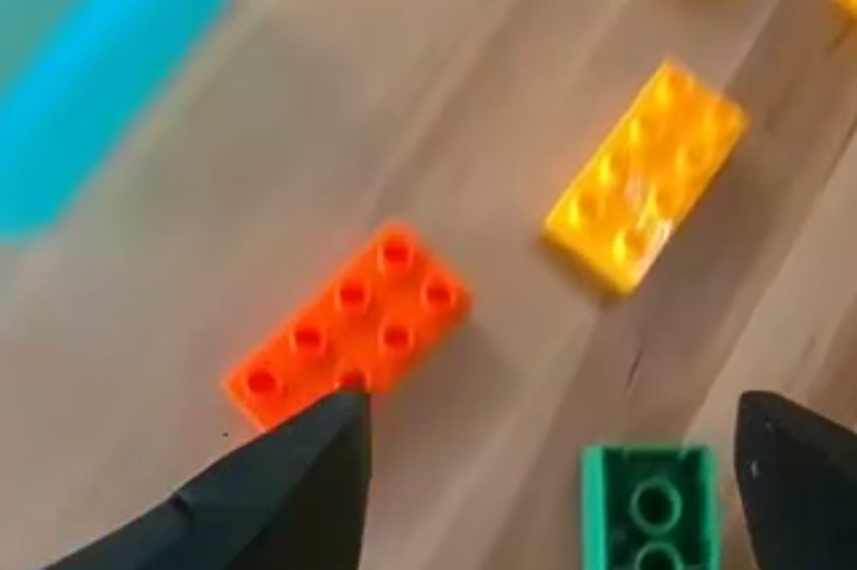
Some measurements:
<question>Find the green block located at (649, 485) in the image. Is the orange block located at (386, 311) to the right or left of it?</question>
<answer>Left.</answer>
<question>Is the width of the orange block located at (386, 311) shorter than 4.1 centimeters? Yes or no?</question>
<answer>Yes.</answer>
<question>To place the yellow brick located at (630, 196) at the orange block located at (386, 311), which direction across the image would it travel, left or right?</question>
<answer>Left.</answer>
